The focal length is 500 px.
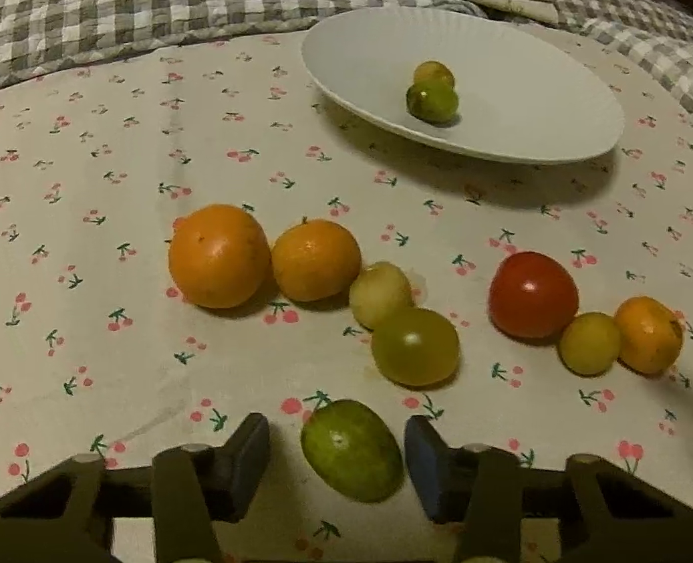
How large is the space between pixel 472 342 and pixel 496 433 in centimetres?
4.1

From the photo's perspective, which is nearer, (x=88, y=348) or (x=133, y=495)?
(x=133, y=495)

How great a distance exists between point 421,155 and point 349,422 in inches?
7.25

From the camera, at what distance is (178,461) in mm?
93

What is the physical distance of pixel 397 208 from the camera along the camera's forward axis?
0.820 ft

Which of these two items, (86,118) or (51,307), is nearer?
(51,307)

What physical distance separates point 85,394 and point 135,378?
21mm

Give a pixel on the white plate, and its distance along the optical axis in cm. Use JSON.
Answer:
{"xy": [531, 79], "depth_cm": 33.1}

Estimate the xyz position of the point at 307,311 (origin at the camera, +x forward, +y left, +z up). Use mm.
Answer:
(204, 16, -12)

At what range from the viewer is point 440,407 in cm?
17.8

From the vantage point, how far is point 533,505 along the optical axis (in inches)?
3.52

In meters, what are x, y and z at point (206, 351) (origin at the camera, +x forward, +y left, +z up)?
(0.186, 0.054, -0.027)

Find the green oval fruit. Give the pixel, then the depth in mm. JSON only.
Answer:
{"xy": [352, 450], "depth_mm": 143}

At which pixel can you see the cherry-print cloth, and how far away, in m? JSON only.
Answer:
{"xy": [10, 233], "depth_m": 0.222}

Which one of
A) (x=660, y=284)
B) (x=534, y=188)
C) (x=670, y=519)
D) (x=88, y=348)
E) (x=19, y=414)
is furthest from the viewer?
(x=534, y=188)

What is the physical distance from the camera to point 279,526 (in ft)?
0.474

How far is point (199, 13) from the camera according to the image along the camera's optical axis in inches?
13.96

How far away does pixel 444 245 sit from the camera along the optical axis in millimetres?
234

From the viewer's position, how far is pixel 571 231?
250 millimetres

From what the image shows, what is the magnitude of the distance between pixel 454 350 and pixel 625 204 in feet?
0.596
